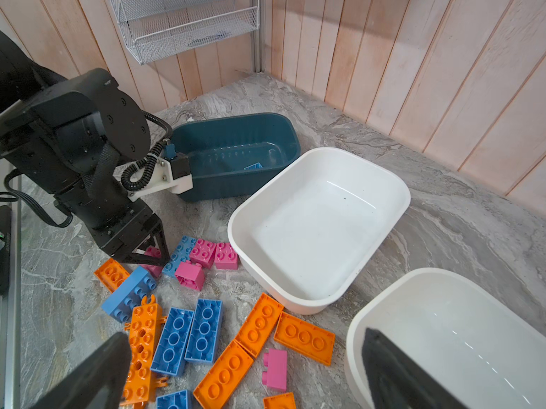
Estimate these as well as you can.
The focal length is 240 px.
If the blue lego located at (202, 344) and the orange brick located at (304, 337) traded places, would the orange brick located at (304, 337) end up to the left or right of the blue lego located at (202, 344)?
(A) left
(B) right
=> A
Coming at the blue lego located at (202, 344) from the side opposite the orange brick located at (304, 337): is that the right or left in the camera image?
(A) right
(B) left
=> B
